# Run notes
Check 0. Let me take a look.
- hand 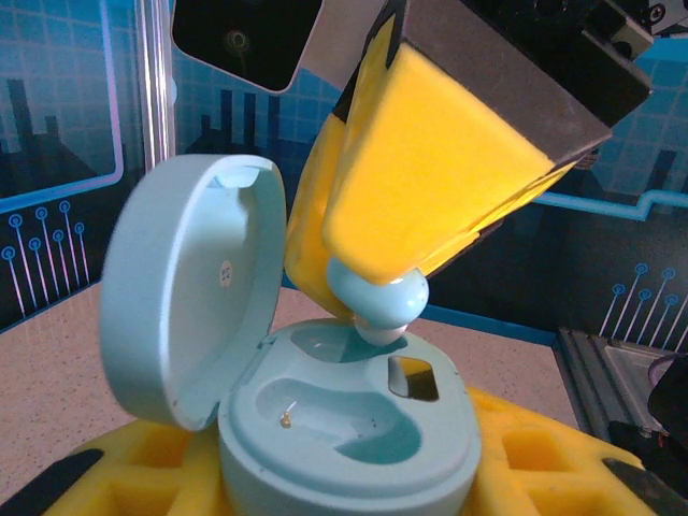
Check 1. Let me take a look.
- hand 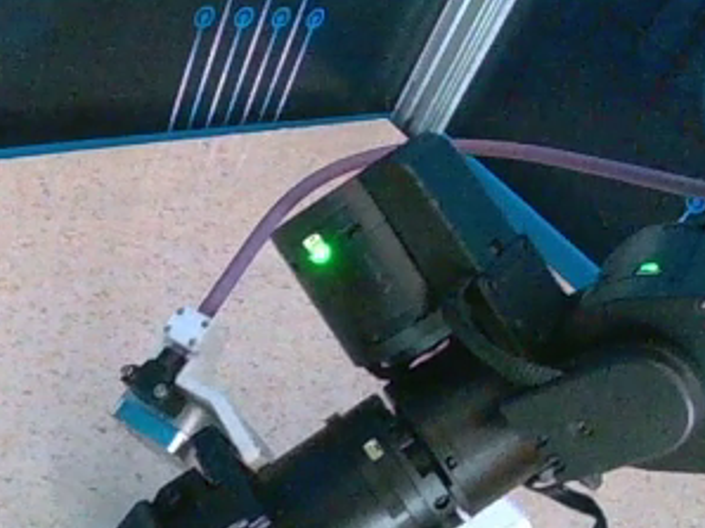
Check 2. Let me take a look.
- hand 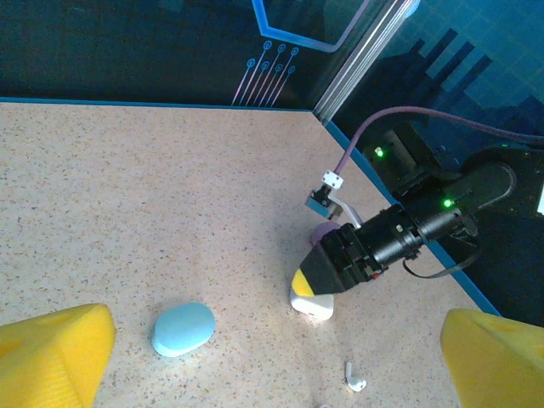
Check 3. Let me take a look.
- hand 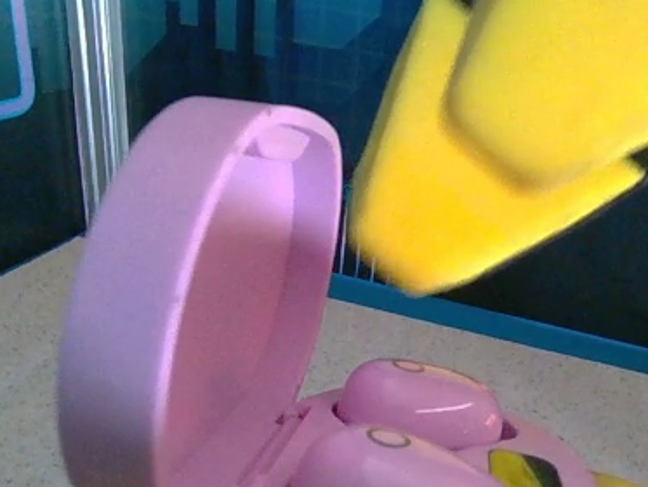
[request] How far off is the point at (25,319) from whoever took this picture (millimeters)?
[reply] 630
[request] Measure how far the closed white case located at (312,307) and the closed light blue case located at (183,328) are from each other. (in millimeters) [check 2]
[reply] 162
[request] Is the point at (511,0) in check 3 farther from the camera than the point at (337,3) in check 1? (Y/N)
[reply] N
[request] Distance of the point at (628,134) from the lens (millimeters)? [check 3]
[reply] 66
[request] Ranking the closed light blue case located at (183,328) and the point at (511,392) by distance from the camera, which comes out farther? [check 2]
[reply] closed light blue case located at (183,328)
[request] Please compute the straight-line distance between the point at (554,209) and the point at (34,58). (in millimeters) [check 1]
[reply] 464
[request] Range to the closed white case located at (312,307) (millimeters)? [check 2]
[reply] 400
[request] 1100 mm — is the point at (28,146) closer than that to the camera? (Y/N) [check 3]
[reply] Y
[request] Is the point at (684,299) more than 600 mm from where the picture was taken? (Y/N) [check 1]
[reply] N
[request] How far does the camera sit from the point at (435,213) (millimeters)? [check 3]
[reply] 107
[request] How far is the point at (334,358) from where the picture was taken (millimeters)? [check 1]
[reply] 563
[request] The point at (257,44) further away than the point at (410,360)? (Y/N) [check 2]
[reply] Y
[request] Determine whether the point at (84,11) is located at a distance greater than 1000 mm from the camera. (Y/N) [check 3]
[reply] N
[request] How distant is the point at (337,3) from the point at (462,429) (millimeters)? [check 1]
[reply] 507
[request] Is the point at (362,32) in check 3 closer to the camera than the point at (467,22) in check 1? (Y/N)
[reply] Y
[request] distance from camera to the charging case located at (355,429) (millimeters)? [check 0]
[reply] 65
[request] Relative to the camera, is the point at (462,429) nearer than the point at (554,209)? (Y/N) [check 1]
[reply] Y
